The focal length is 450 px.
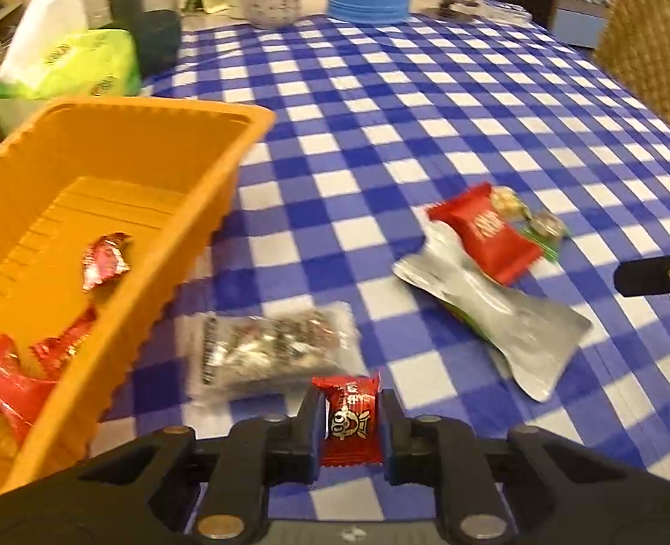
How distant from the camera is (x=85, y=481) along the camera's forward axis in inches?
2.55

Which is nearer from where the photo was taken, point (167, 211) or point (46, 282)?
point (46, 282)

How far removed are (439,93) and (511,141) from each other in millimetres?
100

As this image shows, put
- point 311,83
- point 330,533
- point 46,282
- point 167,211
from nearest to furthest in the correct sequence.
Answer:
1. point 330,533
2. point 46,282
3. point 167,211
4. point 311,83

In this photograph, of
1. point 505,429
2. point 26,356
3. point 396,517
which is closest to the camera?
point 396,517

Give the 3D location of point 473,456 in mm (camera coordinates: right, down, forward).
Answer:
(28, 37, 81)

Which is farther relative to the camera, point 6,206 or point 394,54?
point 394,54

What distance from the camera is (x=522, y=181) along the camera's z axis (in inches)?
13.26

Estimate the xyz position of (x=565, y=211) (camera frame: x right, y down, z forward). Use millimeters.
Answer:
(178, -49, 313)

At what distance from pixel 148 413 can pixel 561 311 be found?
0.222m

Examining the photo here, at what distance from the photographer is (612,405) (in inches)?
8.15

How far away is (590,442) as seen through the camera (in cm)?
19.4

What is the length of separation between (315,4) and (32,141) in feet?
1.755

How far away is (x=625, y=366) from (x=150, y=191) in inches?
13.69

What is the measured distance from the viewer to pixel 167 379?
218mm

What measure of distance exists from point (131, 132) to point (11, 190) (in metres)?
0.107

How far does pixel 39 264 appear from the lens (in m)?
0.271

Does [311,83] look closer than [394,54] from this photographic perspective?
Yes

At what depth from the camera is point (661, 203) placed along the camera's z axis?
0.332 meters

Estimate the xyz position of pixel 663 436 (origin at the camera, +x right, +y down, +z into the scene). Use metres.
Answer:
(0.186, 0.092, 0.191)

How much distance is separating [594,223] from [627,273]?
13.3 centimetres

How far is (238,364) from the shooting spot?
205 mm

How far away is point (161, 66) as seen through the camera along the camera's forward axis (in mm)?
462
